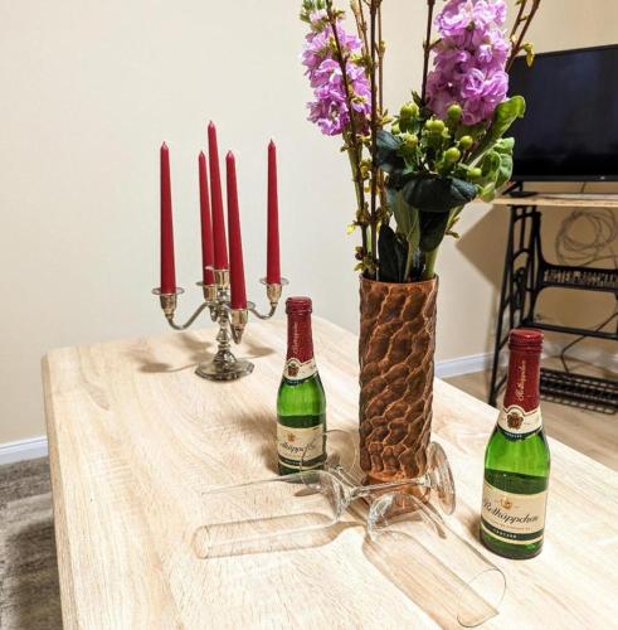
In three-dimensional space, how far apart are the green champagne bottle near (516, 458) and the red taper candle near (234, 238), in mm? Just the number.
461
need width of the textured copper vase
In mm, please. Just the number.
67
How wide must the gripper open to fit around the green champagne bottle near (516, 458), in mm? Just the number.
56
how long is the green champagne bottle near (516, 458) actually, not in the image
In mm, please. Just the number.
202
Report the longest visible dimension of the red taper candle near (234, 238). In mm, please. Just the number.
197
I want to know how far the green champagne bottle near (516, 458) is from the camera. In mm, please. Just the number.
832
